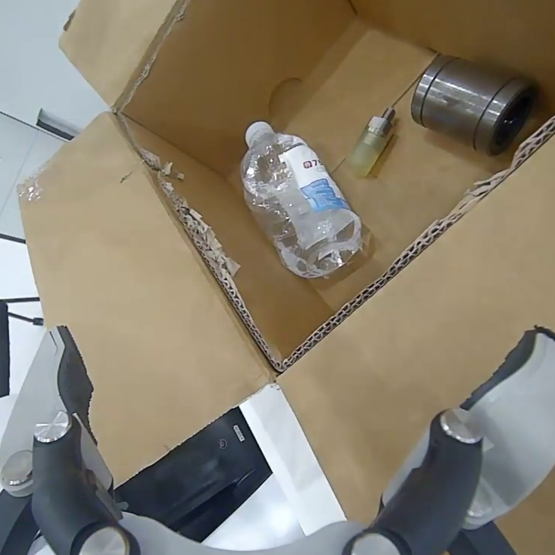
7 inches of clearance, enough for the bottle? yes
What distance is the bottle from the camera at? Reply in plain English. The estimated depth of the bottle from the camera is 13.3 inches.
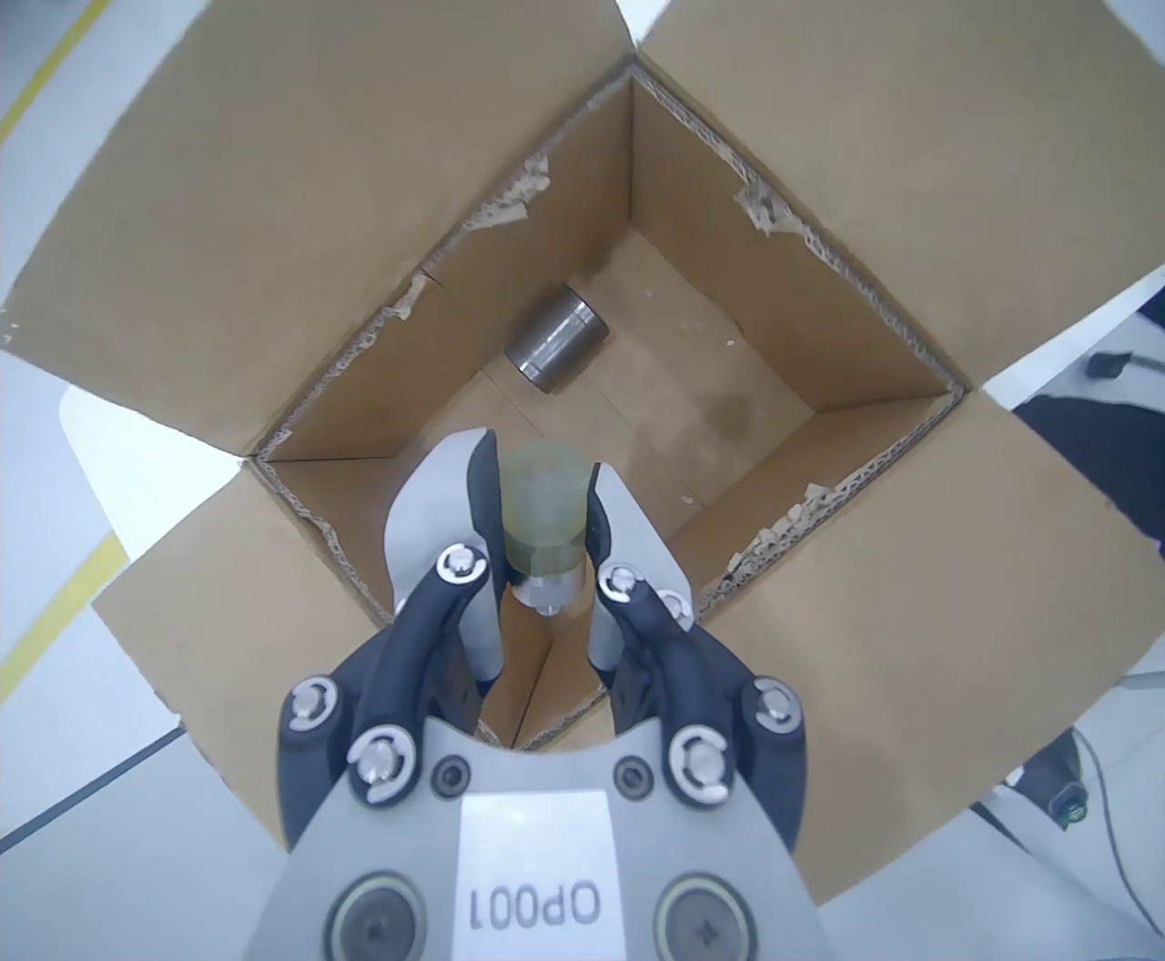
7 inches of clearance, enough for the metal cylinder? yes
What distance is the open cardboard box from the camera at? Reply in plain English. The estimated depth of the open cardboard box from the camera is 10.7 inches.
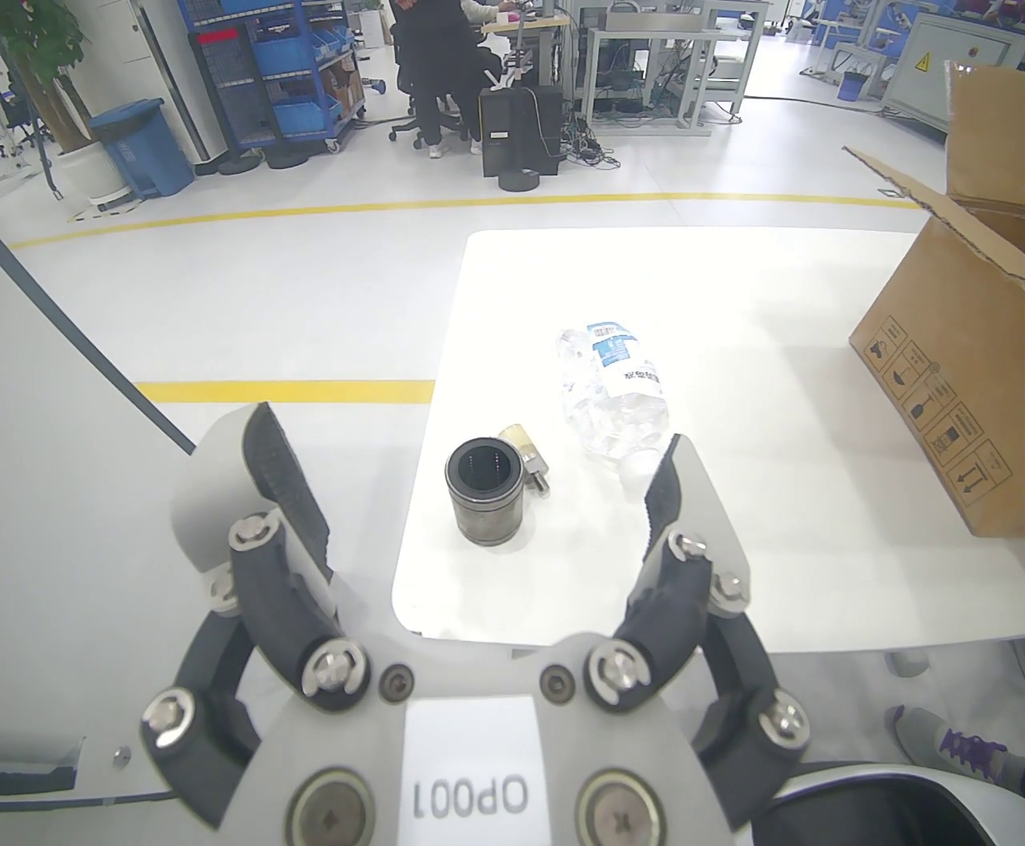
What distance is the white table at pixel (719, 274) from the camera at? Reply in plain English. The estimated depth of the white table from the camera is 19.9 inches.
